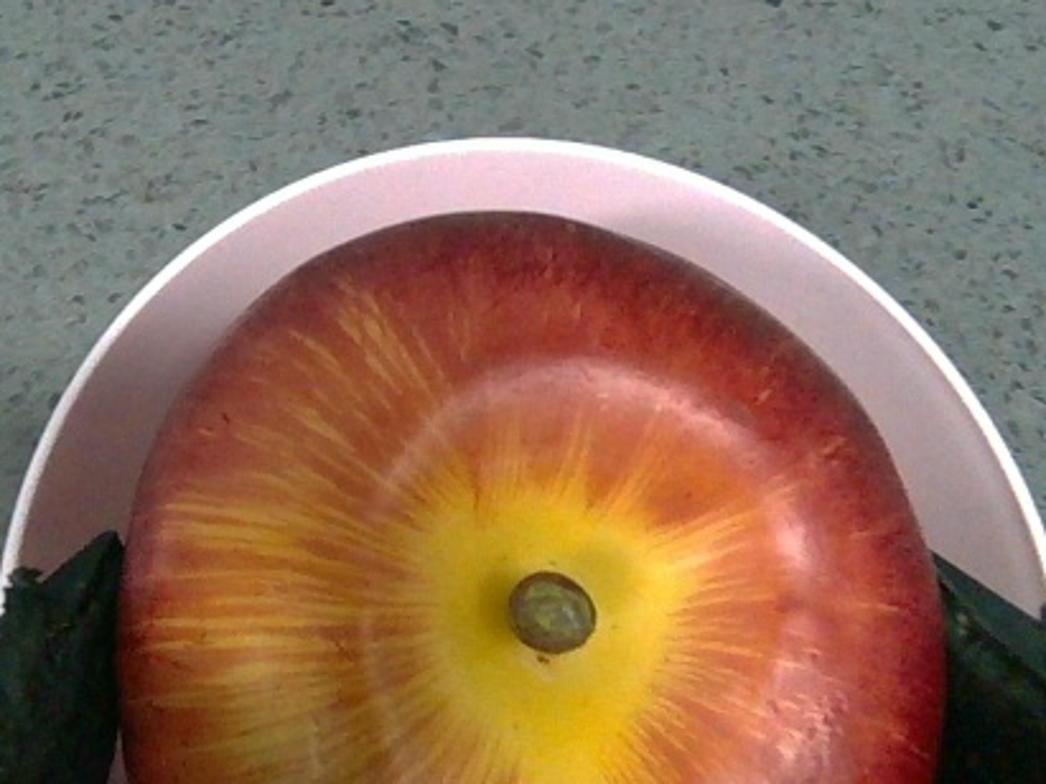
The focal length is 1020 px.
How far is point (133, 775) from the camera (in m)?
0.08
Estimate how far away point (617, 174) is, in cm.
13.0
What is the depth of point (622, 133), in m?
0.20
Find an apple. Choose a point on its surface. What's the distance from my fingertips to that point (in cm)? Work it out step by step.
Where the fingertips would meet: pixel (510, 578), depth ≈ 10.2 cm
Apple: pixel (530, 650), depth ≈ 7.8 cm
Forward = object depth - fingertip depth = 7.8 - 10.2 = -2.4 cm
Right of the fingertips ≈ -0.1 cm
Down from the fingertips ≈ 0.1 cm
Distance = √(forward² + right² + down²) = √((-2.4)² + (-0.1)² + 0.1²) = 2.4 cm
